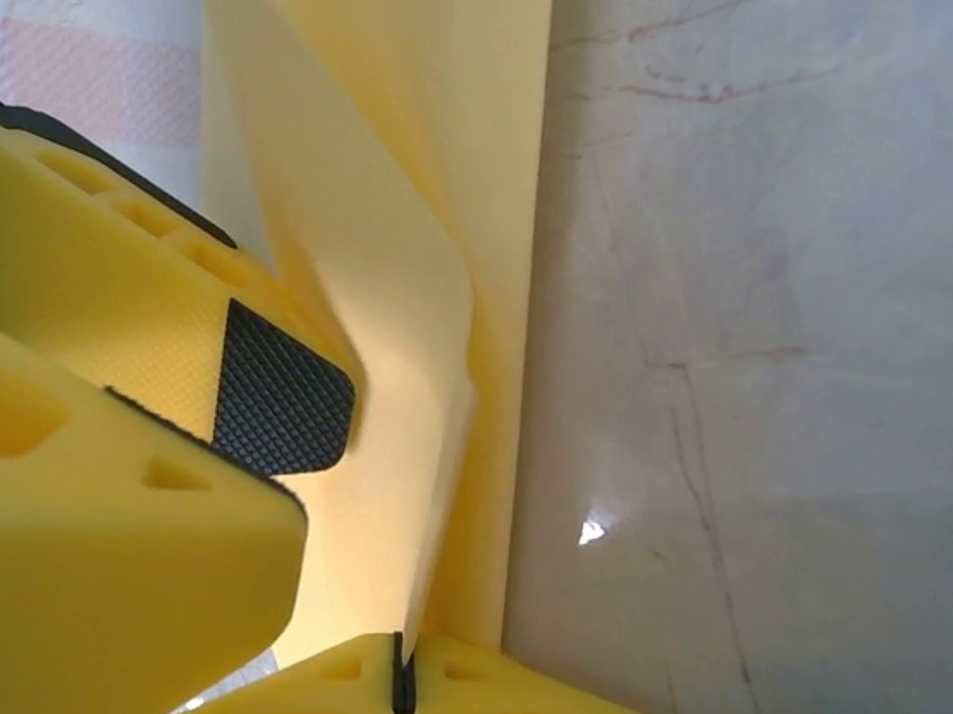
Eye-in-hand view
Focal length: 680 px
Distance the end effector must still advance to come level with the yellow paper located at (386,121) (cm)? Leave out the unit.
2.7
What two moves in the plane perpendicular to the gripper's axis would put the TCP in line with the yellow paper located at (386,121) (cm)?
0.3 to the left and 6.8 up
